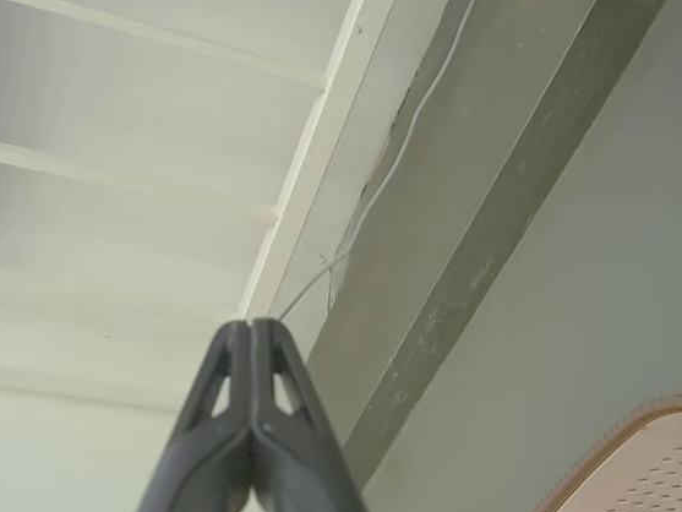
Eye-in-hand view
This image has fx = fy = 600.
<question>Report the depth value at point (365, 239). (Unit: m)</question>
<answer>1.004 m.</answer>
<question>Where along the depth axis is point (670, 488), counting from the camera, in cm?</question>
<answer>46.7 cm.</answer>
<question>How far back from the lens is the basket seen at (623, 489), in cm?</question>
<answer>46.6 cm.</answer>
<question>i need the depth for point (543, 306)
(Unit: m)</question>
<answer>0.717 m.</answer>
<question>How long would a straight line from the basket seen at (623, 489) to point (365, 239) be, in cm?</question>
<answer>59.8 cm.</answer>
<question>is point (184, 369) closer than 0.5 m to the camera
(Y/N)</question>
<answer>N.</answer>
